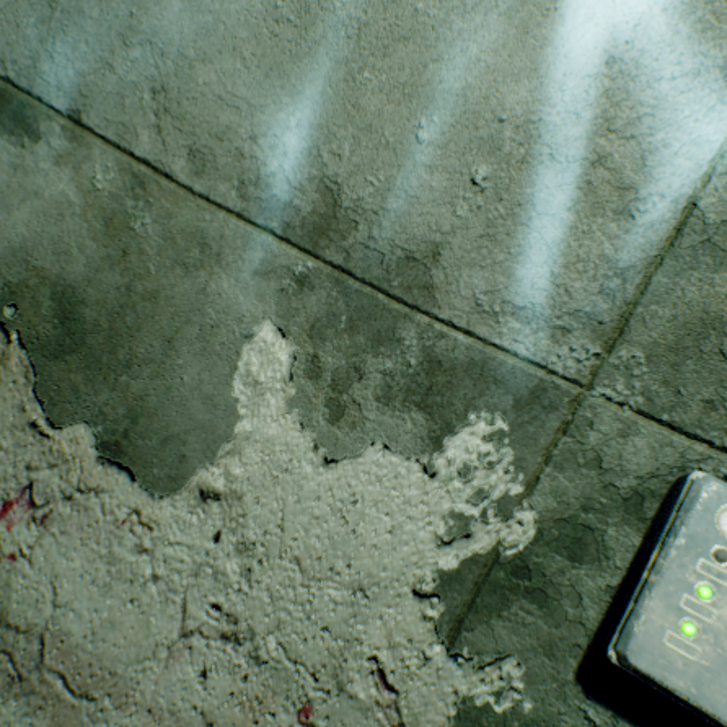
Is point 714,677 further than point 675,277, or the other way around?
point 675,277

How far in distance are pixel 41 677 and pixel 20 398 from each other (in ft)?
2.40

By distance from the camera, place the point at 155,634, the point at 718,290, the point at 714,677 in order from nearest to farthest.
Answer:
1. the point at 714,677
2. the point at 718,290
3. the point at 155,634

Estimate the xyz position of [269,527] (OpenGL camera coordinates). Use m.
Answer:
(-0.25, -0.43, -1.35)

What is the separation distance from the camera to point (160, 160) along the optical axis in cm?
141

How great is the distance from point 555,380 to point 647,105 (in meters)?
0.61

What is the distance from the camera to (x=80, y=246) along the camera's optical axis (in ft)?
4.67

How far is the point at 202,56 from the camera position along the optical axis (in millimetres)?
1344

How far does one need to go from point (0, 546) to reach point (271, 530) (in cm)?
74

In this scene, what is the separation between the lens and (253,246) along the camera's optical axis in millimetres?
1399

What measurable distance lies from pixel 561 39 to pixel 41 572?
1817 mm

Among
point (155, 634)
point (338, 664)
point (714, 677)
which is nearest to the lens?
point (714, 677)

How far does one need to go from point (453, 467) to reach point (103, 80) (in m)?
1.35

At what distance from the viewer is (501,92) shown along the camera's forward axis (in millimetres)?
1205

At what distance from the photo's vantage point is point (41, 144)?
1.40m

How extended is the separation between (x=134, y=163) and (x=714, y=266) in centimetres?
143

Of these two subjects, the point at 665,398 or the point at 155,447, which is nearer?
the point at 665,398

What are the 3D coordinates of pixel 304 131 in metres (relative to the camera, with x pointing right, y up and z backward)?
(-0.15, 0.60, -1.34)

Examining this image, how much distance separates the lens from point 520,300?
1247 millimetres

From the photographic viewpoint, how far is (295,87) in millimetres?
1323

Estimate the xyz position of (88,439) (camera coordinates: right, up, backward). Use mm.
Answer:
(-752, -208, -1419)

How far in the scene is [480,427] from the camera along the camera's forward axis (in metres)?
1.27
